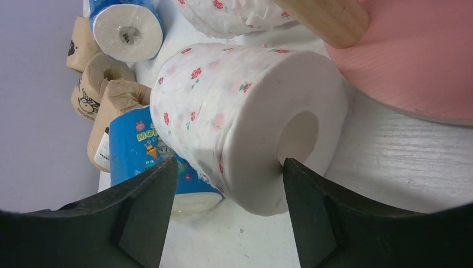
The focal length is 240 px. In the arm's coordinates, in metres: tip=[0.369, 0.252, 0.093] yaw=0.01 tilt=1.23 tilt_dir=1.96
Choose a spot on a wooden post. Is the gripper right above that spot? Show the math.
Wooden post: pixel (336, 19)
Where the gripper would land: (229, 163)
Error right in the image ≈ 0.063 m
Error up in the image ≈ 0.078 m
Image right, in the arm's axes = (cos(yaw), sin(yaw)) = (cos(0.01), sin(0.01)) = (1.000, 0.010)
Image up, in the arm's axes = (-sin(yaw), cos(yaw)) = (-0.010, 1.000)
Move = error right × image right + error up × image up = 0.063 × (1.000, 0.010) + 0.078 × (-0.010, 1.000) = (0.062, 0.079) m
Goal = tip + move = (0.369, 0.252) + (0.062, 0.079) = (0.431, 0.331) m
Distance to move = √(0.062² + 0.079²) = 0.100 m
Lined up (within 0.02 m)? 0.100 ≥ 0.02, so no
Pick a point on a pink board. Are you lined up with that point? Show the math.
Pink board: pixel (408, 63)
Where the gripper would land: (229, 163)
Error right in the image ≈ 0.088 m
Error up in the image ≈ 0.053 m
Image right, in the arm's axes = (cos(yaw), sin(yaw)) = (cos(0.01), sin(0.01)) = (1.000, 0.010)
Image up, in the arm's axes = (-sin(yaw), cos(yaw)) = (-0.010, 1.000)
Move = error right × image right + error up × image up = 0.088 × (1.000, 0.010) + 0.053 × (-0.010, 1.000) = (0.087, 0.054) m
Goal = tip + move = (0.369, 0.252) + (0.087, 0.054) = (0.456, 0.306) m
Distance to move = √(0.087² + 0.054²) = 0.102 m
Lined up (within 0.02 m)? 0.102 ≥ 0.02, so no
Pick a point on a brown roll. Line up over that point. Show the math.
Brown roll: pixel (127, 94)
Where the gripper would land: (229, 163)
Error right in the image ≈ -0.225 m
Error up in the image ≈ 0.108 m
Image right, in the arm's axes = (cos(yaw), sin(yaw)) = (cos(0.01), sin(0.01)) = (1.000, 0.010)
Image up, in the arm's axes = (-sin(yaw), cos(yaw)) = (-0.010, 1.000)
Move = error right × image right + error up × image up = -0.225 × (1.000, 0.010) + 0.108 × (-0.010, 1.000) = (-0.226, 0.106) m
Goal = tip + move = (0.369, 0.252) + (-0.226, 0.106) = (0.143, 0.358) m
Distance to move = √((-0.226)² + 0.106²) = 0.250 m
Already lined up (within 0.02 m)? 0.250 ≥ 0.02, so no
